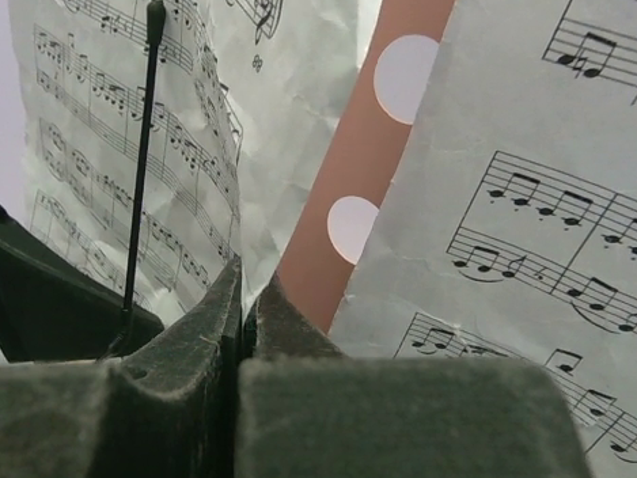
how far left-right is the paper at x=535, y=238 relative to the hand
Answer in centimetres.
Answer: 6 right
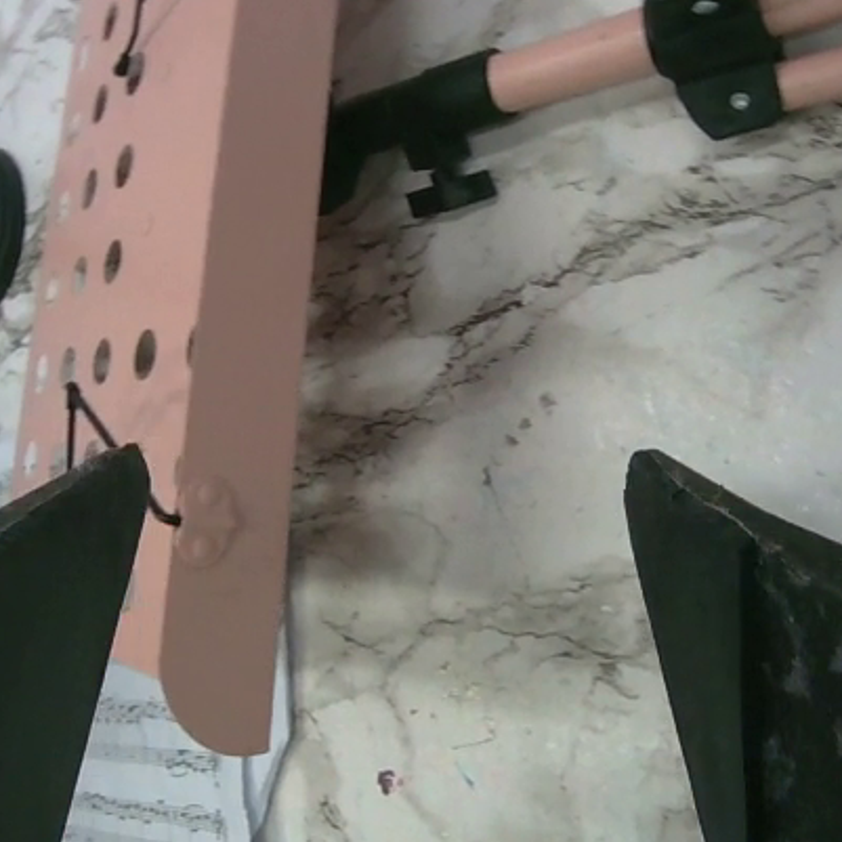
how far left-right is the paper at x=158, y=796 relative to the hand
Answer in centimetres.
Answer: 11 left
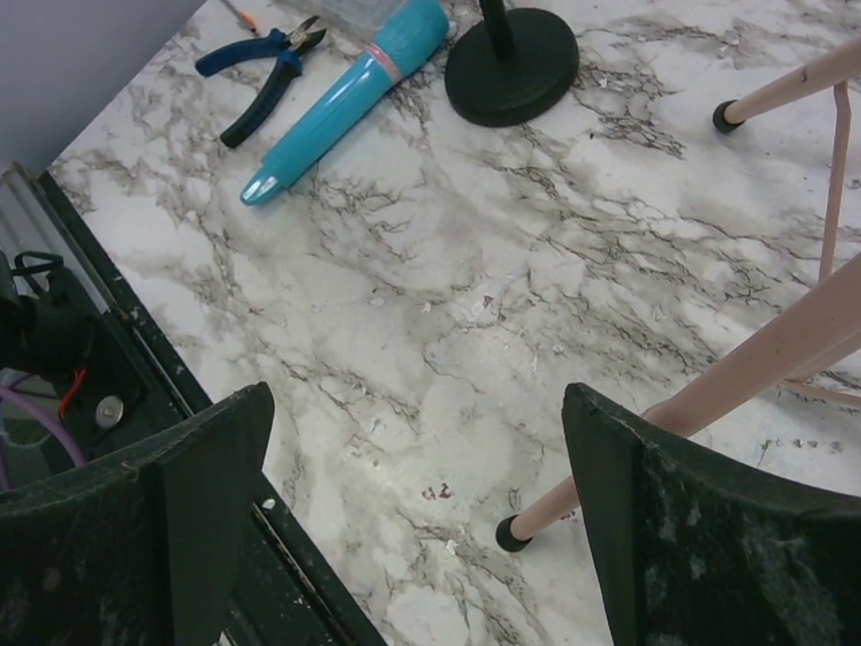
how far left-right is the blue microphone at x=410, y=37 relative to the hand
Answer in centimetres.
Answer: 1 left
